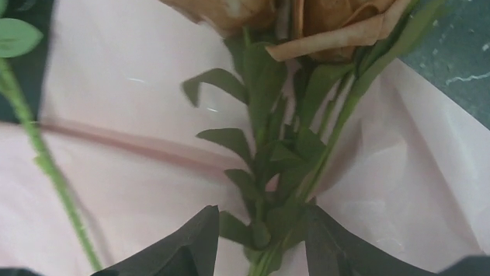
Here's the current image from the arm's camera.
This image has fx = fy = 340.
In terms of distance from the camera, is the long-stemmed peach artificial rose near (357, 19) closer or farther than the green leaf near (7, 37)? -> closer
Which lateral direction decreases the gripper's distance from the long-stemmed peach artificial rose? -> right
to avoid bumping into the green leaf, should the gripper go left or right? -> right
